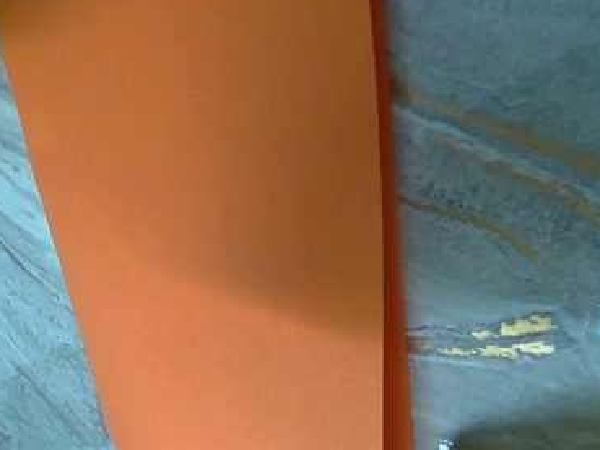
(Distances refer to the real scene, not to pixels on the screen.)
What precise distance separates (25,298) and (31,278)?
0.040ft

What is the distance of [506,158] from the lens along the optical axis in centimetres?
7.2

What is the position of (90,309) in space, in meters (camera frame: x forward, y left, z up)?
(0.151, 0.052, -0.021)

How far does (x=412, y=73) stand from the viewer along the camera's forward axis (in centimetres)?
7.5

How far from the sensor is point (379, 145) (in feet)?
0.266

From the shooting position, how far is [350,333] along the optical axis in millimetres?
96

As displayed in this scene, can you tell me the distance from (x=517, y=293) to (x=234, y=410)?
0.221 ft

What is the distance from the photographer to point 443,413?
92 millimetres

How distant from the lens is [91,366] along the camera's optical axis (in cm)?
16.5

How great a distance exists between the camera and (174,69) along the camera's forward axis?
0.098 meters

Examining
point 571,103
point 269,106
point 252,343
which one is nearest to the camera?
point 571,103

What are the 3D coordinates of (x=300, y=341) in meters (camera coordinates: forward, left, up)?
(0.104, 0.000, -0.019)

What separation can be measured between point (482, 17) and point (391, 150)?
0.063 ft

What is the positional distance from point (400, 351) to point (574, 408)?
0.077 feet

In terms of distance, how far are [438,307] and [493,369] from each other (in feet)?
0.034

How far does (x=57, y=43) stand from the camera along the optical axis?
11.5 centimetres

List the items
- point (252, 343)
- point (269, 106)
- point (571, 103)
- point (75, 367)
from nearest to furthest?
point (571, 103), point (269, 106), point (252, 343), point (75, 367)

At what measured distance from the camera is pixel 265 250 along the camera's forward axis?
10.1 centimetres

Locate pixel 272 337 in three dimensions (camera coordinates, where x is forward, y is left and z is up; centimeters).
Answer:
(10.8, 0.5, -1.9)

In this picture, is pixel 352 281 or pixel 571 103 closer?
pixel 571 103

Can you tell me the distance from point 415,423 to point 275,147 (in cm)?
4.6

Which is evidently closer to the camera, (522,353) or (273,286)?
(522,353)

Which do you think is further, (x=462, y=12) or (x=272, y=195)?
(x=272, y=195)
